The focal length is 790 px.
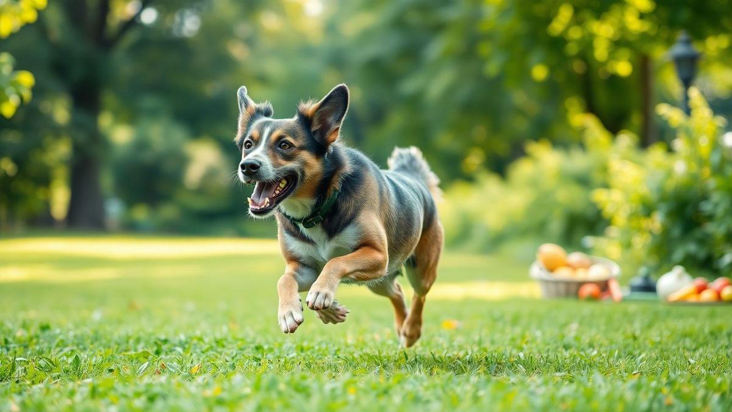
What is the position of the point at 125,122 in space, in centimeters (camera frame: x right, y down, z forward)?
(-1345, -467, 4419)

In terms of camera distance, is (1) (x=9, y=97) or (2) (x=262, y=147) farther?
(1) (x=9, y=97)

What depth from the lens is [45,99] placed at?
32406 millimetres

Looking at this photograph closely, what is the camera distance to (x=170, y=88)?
38156mm

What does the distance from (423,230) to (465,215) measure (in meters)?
20.8

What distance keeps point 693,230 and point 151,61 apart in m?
30.1

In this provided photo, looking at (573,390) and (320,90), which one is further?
(320,90)

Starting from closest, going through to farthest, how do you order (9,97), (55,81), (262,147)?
(262,147) < (9,97) < (55,81)

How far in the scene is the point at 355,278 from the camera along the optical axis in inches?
216

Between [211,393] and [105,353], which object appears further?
[105,353]

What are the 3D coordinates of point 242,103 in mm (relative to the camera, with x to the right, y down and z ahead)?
(-957, -794, 6125)

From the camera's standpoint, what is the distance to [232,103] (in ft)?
135

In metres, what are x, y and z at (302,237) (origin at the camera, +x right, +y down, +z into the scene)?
(-0.46, 0.23, 5.77)

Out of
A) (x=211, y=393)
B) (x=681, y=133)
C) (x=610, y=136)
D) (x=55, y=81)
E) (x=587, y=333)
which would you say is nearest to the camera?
(x=211, y=393)

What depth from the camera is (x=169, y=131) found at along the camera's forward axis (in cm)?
4469

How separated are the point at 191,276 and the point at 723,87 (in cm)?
2703

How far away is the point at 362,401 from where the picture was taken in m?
3.81

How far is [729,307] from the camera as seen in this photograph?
32.4ft

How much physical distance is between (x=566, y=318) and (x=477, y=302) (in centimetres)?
295

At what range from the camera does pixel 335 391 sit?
4039 mm

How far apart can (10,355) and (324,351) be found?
91.9 inches

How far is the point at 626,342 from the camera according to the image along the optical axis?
6.66 metres

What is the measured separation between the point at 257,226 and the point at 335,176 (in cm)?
4204
